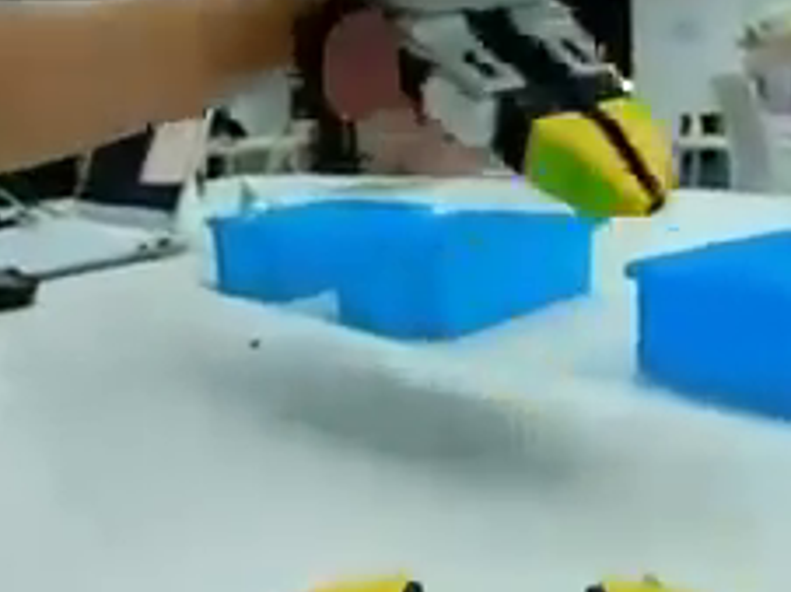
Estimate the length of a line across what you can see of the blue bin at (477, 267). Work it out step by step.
True span ≈ 17.4 cm
Edges: (344, 274), (589, 274)
Span in the image = 589 − 344 = 245 px
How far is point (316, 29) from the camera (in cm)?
34.5
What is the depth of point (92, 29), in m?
0.296
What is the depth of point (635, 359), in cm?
39.4
